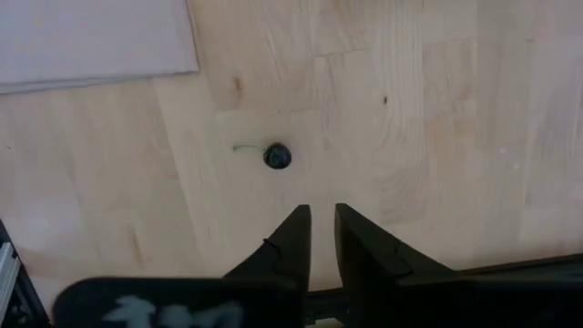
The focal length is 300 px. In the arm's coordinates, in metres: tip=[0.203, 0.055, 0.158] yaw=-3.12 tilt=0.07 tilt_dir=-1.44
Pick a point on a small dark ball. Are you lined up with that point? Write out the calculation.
Small dark ball: pixel (278, 154)
Where the gripper would land: (306, 133)
Error right in the image ≈ -0.024 m
Error up in the image ≈ -0.015 m
Image right, in the arm's axes = (cos(yaw), sin(yaw)) = (cos(-3.12), sin(-3.12)) = (-1.000, -0.022)
Image up, in the arm's axes = (-sin(yaw), cos(yaw)) = (0.022, -1.000)
Move = error right × image right + error up × image up = -0.024 × (-1.000, -0.022) + (-0.015) × (0.022, -1.000) = (0.024, 0.016) m
Goal = tip + move = (0.203, 0.055) + (0.024, 0.016) = (0.227, 0.071) m
Distance to move = √(0.024² + 0.016²) = 0.029 m
Lined up (within 0.02 m)? 0.029 ≥ 0.02, so no
